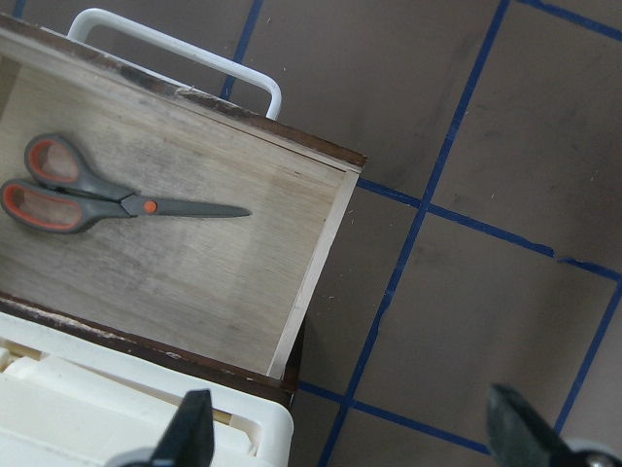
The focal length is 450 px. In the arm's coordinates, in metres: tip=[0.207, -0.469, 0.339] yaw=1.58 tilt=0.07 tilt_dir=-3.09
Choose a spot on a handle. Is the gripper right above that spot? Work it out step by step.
Handle: at (51, 211)
Going straight down, the gripper lands at: (327, 276)
Offset right in the image ~ -0.231 m
Offset up in the image ~ 0.075 m
Image right, in the arm's axes = (cos(yaw), sin(yaw)) = (cos(1.58), sin(1.58)) = (-0.009, 1.000)
Image up, in the arm's axes = (-sin(yaw), cos(yaw)) = (-1.000, -0.009)
Move = offset right * image right + offset up * image up = -0.231 * (-0.009, 1.000) + 0.075 * (-1.000, -0.009) = (-0.073, -0.232) m
Target = tip + move = (0.207, -0.469) + (-0.073, -0.232) = (0.134, -0.701) m
Distance to move = sqrt((-0.073)**2 + (-0.232)**2) = 0.243 m
Lined up (within 0.02 m)? 0.243 >= 0.02, so no
